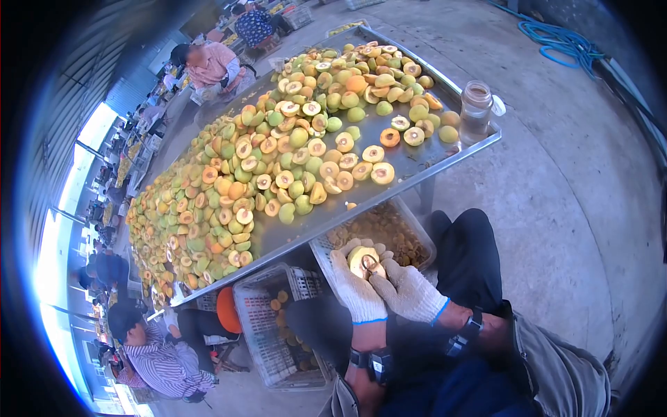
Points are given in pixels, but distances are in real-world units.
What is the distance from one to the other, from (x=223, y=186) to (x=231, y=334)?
974 millimetres

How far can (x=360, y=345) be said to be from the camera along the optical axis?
324 millimetres

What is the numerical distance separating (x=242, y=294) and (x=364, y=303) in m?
0.816

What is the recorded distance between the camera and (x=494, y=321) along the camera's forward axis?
0.288 metres

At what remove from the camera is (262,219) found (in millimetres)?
759

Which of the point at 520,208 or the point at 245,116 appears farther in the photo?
the point at 520,208

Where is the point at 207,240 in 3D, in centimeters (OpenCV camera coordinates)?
(-56.6, 9.8, 68.8)

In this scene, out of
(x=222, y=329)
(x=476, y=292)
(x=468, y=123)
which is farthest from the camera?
(x=222, y=329)

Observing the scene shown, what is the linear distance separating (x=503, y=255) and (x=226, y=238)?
116.8 centimetres

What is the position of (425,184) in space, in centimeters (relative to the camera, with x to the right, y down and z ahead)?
(35.7, -15.3, 101.4)

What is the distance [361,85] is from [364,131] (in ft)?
0.579

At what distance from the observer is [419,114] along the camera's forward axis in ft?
1.958

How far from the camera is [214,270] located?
66.4 cm

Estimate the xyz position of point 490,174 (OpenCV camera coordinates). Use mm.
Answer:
(716, -211, 941)

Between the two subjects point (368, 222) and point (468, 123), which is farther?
point (368, 222)

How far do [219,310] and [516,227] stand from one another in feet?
5.261

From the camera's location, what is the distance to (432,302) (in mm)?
318

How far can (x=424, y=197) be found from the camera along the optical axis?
3.232 ft

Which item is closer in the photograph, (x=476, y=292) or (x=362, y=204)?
(x=476, y=292)

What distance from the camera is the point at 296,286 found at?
779 millimetres

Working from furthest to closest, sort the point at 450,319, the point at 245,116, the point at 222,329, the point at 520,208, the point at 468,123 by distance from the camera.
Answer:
the point at 222,329, the point at 520,208, the point at 245,116, the point at 468,123, the point at 450,319

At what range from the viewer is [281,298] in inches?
39.97

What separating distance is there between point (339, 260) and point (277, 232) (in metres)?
0.425
